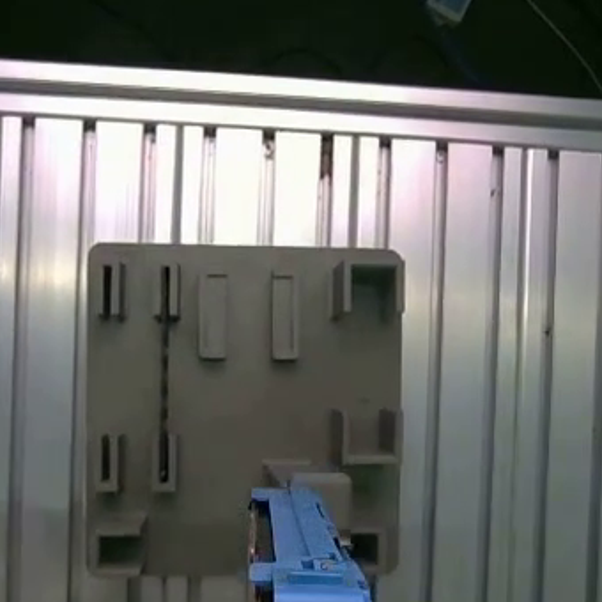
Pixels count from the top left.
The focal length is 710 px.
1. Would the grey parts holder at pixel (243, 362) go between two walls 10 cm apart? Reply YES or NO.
NO
